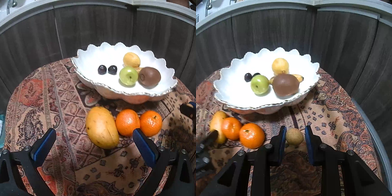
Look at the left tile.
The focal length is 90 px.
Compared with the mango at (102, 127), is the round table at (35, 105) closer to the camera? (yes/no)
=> no
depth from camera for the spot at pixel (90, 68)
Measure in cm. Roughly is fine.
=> 26
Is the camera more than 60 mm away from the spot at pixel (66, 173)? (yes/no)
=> yes
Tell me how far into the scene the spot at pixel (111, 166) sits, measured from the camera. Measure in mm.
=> 114
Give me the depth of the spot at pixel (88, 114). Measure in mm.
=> 155
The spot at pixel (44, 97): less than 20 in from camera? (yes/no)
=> yes
